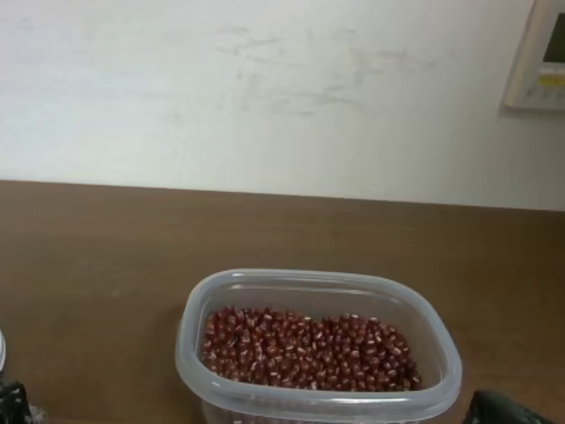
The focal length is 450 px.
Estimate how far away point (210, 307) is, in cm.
29.9
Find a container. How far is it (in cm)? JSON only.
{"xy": [281, 423], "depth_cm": 24.2}
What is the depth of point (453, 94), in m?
0.561
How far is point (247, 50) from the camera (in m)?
0.537
